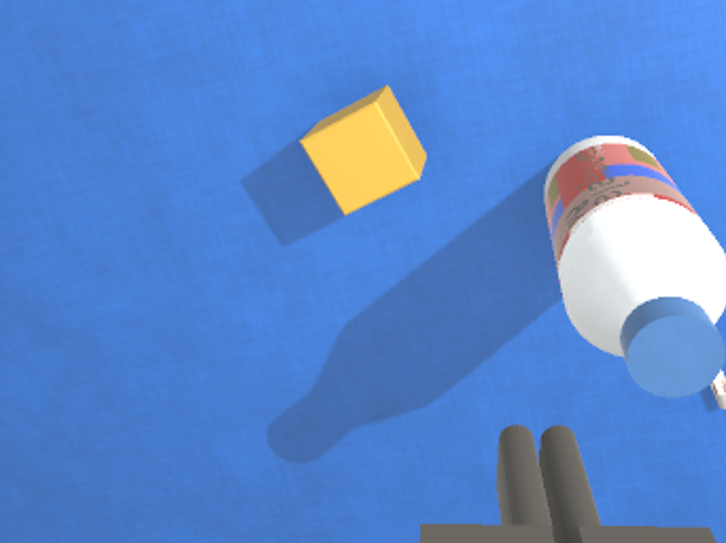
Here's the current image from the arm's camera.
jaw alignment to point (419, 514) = 0.021 m left, then 0.271 m down
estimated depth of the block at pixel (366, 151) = 0.332 m
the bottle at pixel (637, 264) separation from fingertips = 0.154 m
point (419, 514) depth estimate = 0.463 m
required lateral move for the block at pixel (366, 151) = left
